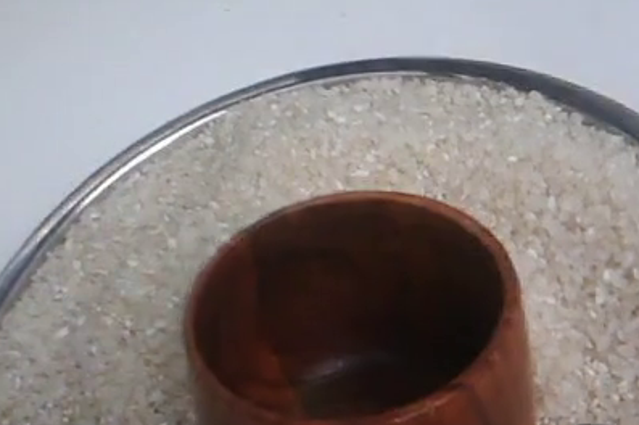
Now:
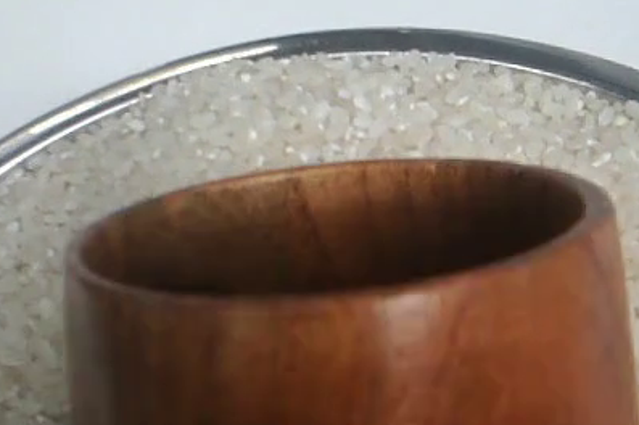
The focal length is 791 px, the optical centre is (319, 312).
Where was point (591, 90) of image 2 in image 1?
[490, 88]
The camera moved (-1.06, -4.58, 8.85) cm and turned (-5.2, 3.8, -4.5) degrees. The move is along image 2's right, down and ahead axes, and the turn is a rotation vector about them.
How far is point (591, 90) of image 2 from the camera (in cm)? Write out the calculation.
Same point in image 1: (490, 88)
Lens distortion: small
With the camera's turn undone = (490, 88) rotated by (5.2, -3.8, 4.5) degrees = (460, 24)
Shift in x = 460 - 591 = -131 px
Pixels from centre = 460 - 319 = 141 px
Depth = (focal length * move right - pixels from centre * move ahead) / shift = (791 * (-1.06) - 141 * 8.85) / (-131) = (-838.46 - 1247.85) / (-131) = -2086.31 / (-131) = 15.9 cm
